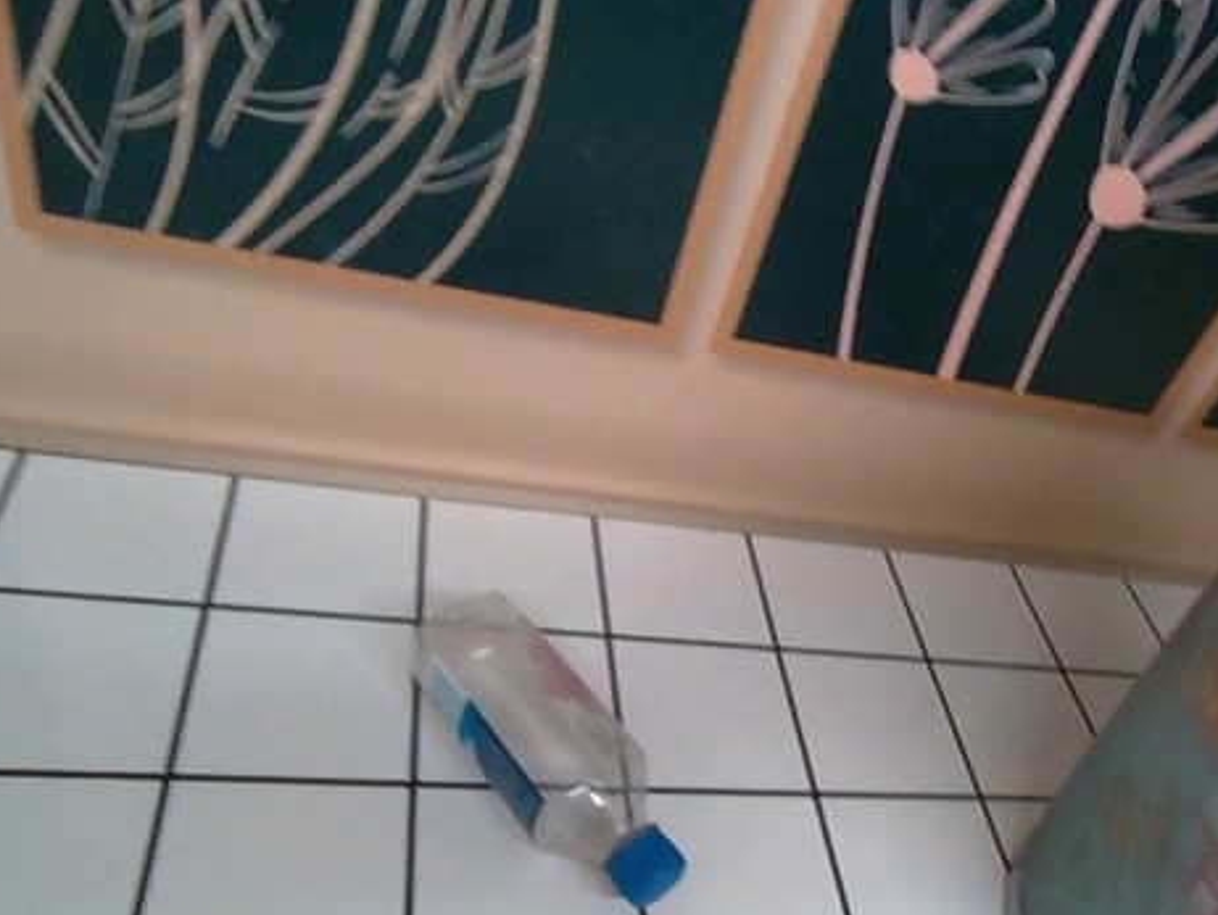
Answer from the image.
Q1. After setting the jaws for the blue cap at (644, 868) and then reaching for the bottle at (557, 758), is the jaw gap too wide or too narrow?
A1. too narrow

Q2. Is it a mistake to try to cover the blue cap at (644, 868) with a cloth cut exactly to the outline of the bottle at (557, 758)?
A2. no

